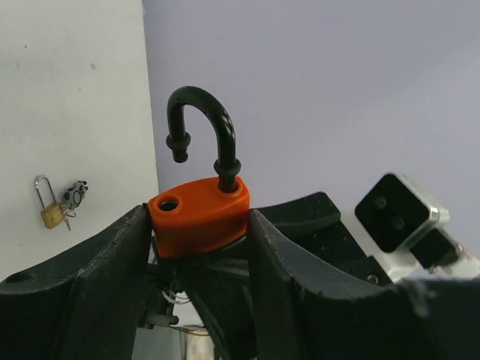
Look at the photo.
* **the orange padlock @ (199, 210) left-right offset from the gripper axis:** right: 0.2 cm
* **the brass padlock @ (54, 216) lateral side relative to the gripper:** left
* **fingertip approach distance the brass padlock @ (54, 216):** 17.0 cm
